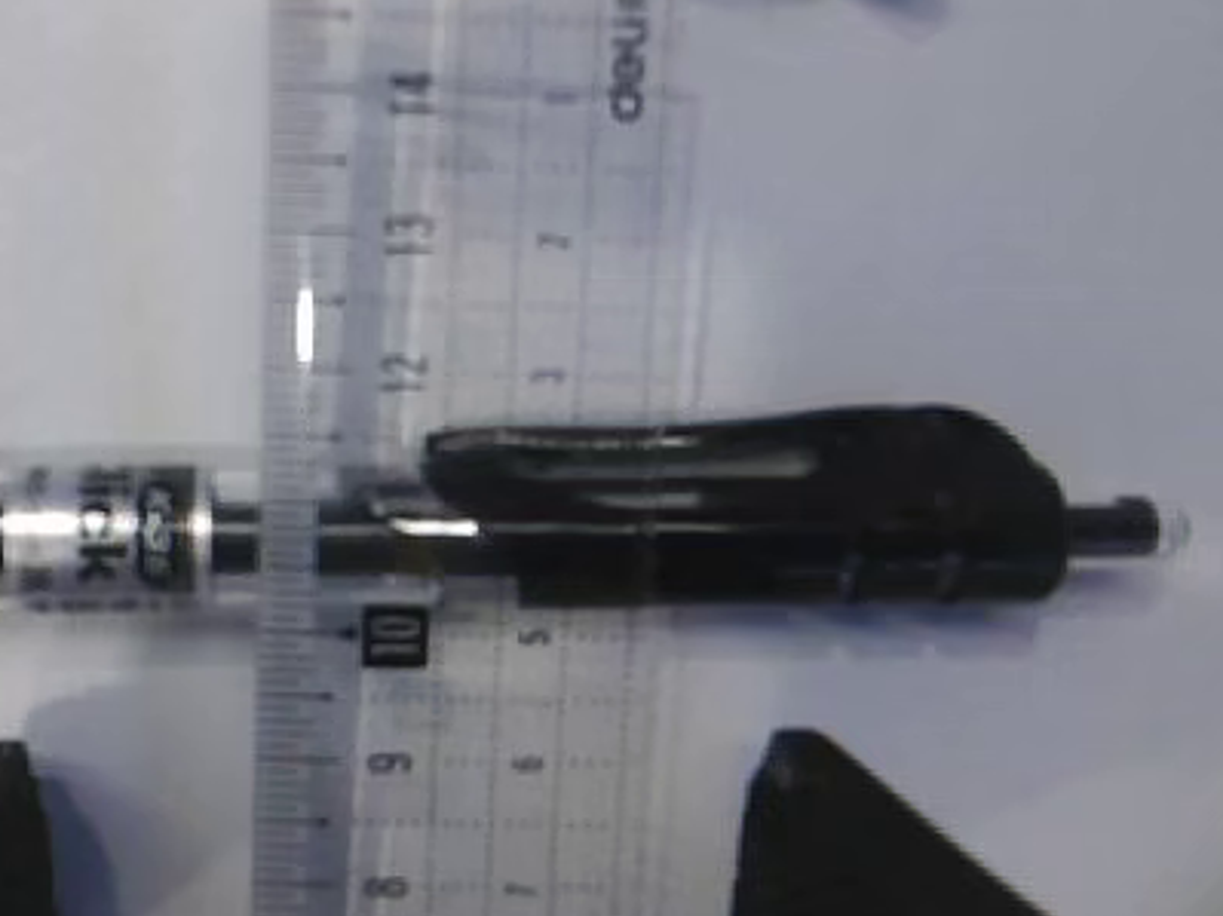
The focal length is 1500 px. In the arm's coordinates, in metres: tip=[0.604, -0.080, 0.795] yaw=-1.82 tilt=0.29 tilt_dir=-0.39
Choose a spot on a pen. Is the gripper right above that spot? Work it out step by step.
Pen: pixel (246, 534)
Going straight down, the gripper lands at: (384, 769)
Error right in the picture: about -0.010 m
Error up in the picture: about 0.020 m
Picture right, in the arm's axes = (cos(yaw), sin(yaw)) = (cos(-1.82), sin(-1.82)) = (-0.247, -0.969)
Picture up, in the arm's axes = (-sin(yaw), cos(yaw)) = (0.969, -0.247)
Move = error right * picture right + error up * picture up = -0.010 * (-0.247, -0.969) + 0.020 * (0.969, -0.247) = (0.022, 0.005) m
Target = tip + move = (0.604, -0.080) + (0.022, 0.005) = (0.626, -0.075) m
Length of the move = sqrt(0.022^2 + 0.005^2) = 0.023 m
Lined up (within 0.02 m)? 0.023 >= 0.02, so no
